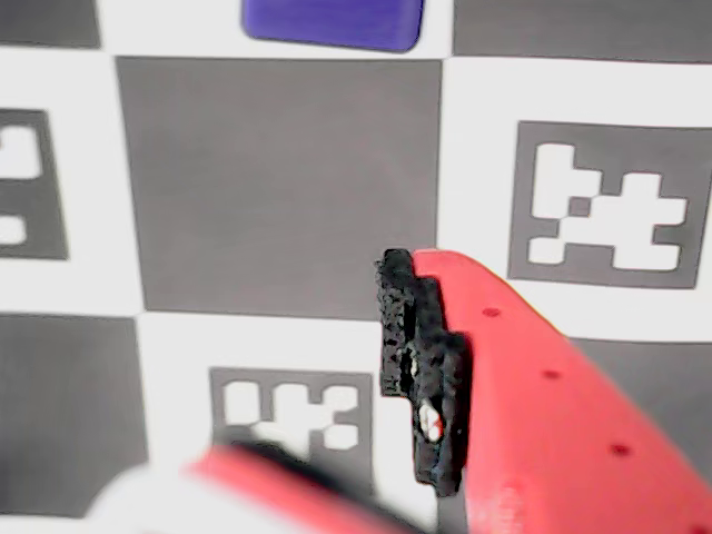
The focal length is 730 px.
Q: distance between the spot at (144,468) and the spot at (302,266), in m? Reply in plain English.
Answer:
Between the spot at (144,468) and the spot at (302,266), the distance is 0.129 m.
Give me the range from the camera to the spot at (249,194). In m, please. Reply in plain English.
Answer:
The distance between the lens and the spot at (249,194) is 0.252 m.
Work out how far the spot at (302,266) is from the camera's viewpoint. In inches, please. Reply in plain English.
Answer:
From the lens, the spot at (302,266) is about 10.3 in away.
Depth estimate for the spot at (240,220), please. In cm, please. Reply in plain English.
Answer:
The spot at (240,220) is at a depth of 25.7 cm.
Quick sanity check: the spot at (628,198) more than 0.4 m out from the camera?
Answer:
Nope
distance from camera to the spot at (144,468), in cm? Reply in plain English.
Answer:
From the viewpoint of this photo, the spot at (144,468) is 31.6 cm away.
